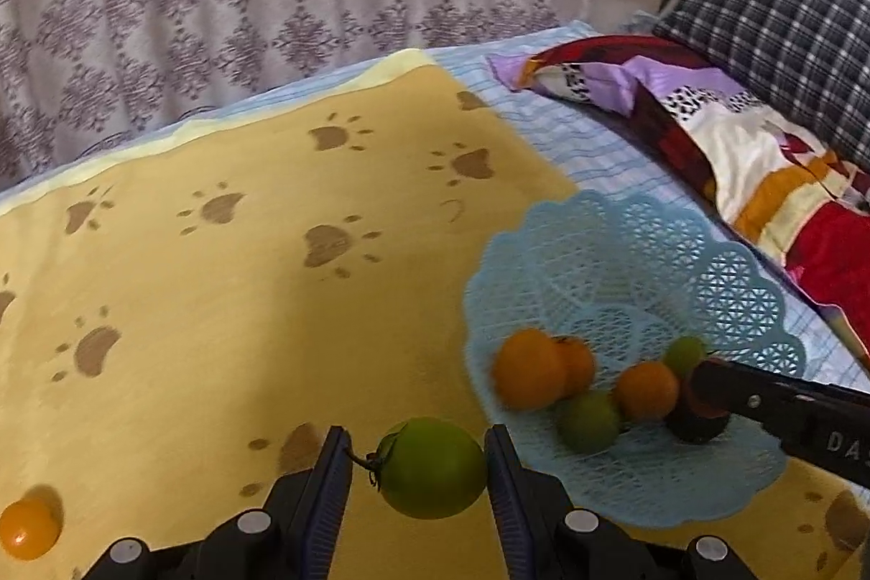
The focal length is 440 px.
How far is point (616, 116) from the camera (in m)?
0.480
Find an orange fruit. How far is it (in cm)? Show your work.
Location: (528, 371)
Opposite edges: (520, 330), (537, 409)
Size in the image = sqrt((537 - 520)**2 + (409 - 330)**2) = 81 px
Physical size ~ 4.0 cm
Distance = focal length * physical size / size in the image = 440 * 4.0 / 81 = 21.7 cm
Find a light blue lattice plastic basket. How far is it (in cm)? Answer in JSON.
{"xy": [636, 274], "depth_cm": 28.5}
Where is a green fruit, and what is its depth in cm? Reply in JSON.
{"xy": [432, 468], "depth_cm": 10.6}
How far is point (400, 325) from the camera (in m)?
0.274
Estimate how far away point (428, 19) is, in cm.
76.6
